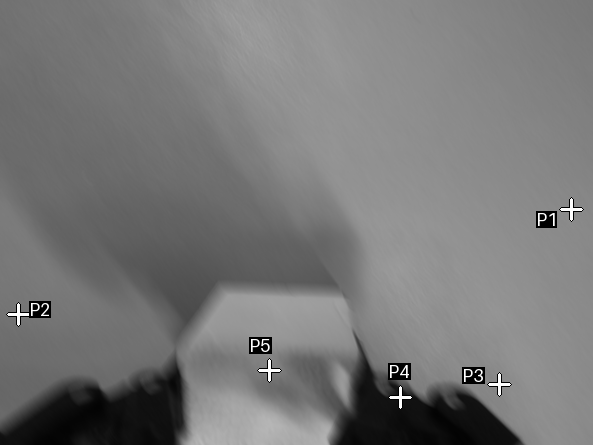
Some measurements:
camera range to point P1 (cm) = 16.8
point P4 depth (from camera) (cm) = 11.0
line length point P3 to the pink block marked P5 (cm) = 13.6
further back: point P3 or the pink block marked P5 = point P3
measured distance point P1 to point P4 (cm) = 12.9
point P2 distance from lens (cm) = 18.0
